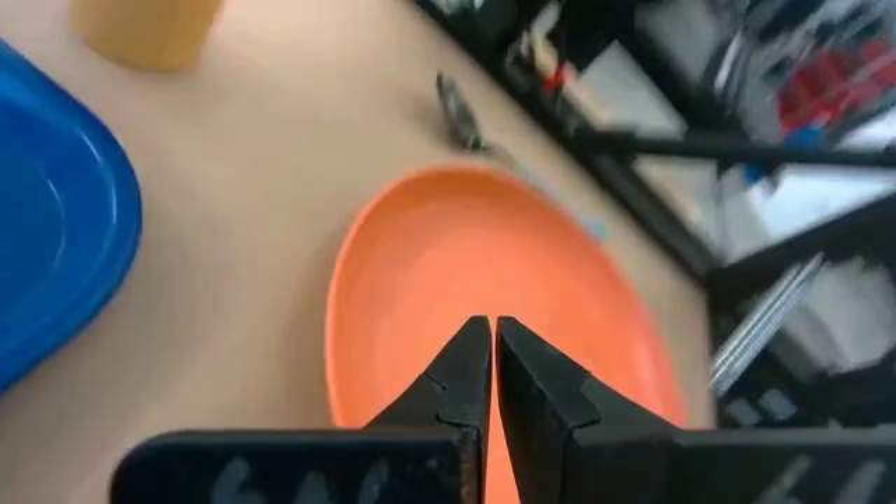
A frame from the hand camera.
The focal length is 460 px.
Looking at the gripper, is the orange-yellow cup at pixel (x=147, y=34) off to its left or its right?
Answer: Left
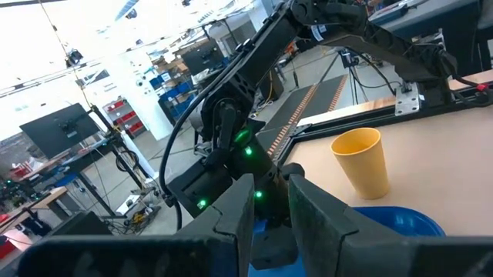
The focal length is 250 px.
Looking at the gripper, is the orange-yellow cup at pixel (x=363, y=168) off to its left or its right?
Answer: Right
